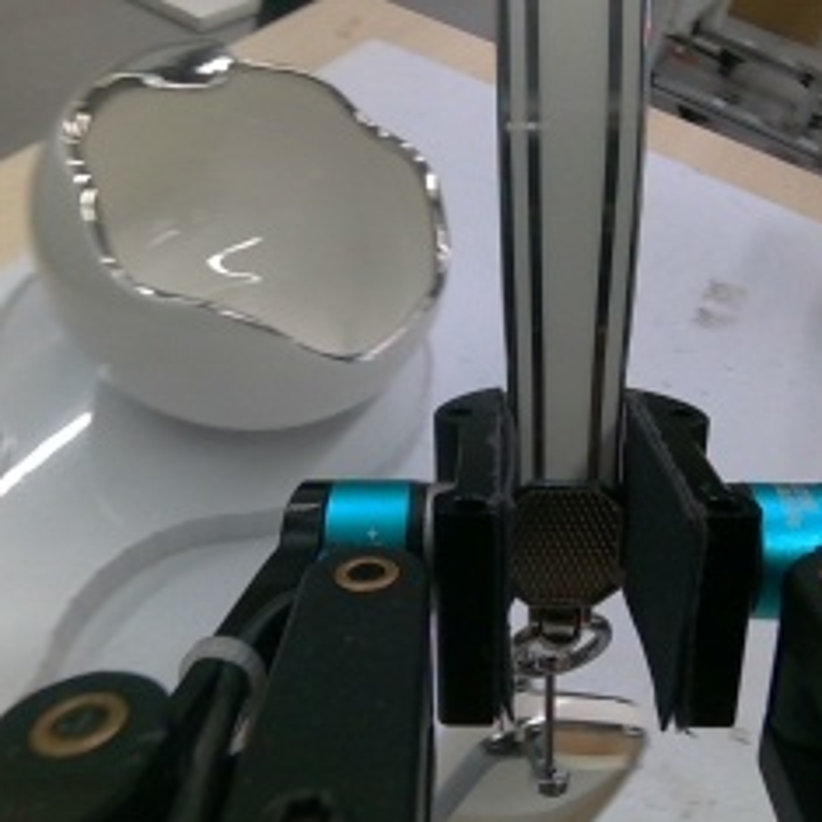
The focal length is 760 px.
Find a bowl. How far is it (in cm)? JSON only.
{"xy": [239, 236], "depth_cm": 28.8}
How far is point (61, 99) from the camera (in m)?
1.479
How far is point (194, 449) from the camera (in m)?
0.266
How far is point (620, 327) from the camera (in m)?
0.084
